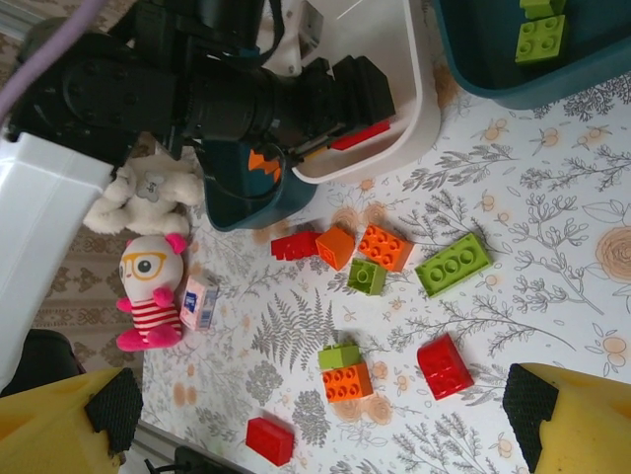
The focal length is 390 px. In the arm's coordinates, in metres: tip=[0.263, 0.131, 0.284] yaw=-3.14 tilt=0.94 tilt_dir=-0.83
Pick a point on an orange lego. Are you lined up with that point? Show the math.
Orange lego: pixel (380, 246)
Spot straight below the gripper: (565, 332)
Error right in the image ≈ -0.146 m
Error up in the image ≈ 0.084 m
Image right, in the arm's axes = (cos(yaw), sin(yaw)) = (cos(-3.14), sin(-3.14)) = (-1.000, -0.002)
Image up, in the arm's axes = (-sin(yaw), cos(yaw)) = (0.002, -1.000)
Move = error right * image right + error up * image up = -0.146 * (-1.000, -0.002) + 0.084 * (0.002, -1.000) = (0.146, -0.084) m
New position = tip + move = (0.263, 0.131) + (0.146, -0.084) = (0.409, 0.047) m
Length of the move = sqrt(0.146^2 + (-0.084)^2) = 0.168 m
Lined up (within 0.02 m)? 0.168 >= 0.02, so no
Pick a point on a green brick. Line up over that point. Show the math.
Green brick: pixel (458, 262)
Spot straight below the gripper: (565, 332)
Error right in the image ≈ -0.073 m
Error up in the image ≈ 0.061 m
Image right, in the arm's axes = (cos(yaw), sin(yaw)) = (cos(-3.14), sin(-3.14)) = (-1.000, -0.002)
Image up, in the arm's axes = (-sin(yaw), cos(yaw)) = (0.002, -1.000)
Move = error right * image right + error up * image up = -0.073 * (-1.000, -0.002) + 0.061 * (0.002, -1.000) = (0.073, -0.061) m
New position = tip + move = (0.263, 0.131) + (0.073, -0.061) = (0.336, 0.070) m
Length of the move = sqrt(0.073^2 + (-0.061)^2) = 0.095 m
Lined up already (within 0.02 m)? 0.095 >= 0.02, so no
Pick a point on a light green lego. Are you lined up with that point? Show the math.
Light green lego: pixel (542, 37)
Spot straight below the gripper: (565, 332)
Error right in the image ≈ 0.020 m (as if seen from straight overhead; perspective puts the point's pixel left of the landing spot)
Error up in the image ≈ 0.229 m
Image right, in the arm's axes = (cos(yaw), sin(yaw)) = (cos(-3.14), sin(-3.14)) = (-1.000, -0.002)
Image up, in the arm's axes = (-sin(yaw), cos(yaw)) = (0.002, -1.000)
Move = error right * image right + error up * image up = 0.020 * (-1.000, -0.002) + 0.229 * (0.002, -1.000) = (-0.020, -0.229) m
New position = tip + move = (0.263, 0.131) + (-0.020, -0.229) = (0.243, -0.098) m
Length of the move = sqrt((-0.020)^2 + (-0.229)^2) = 0.230 m
Lined up (within 0.02 m)? 0.230 >= 0.02, so no
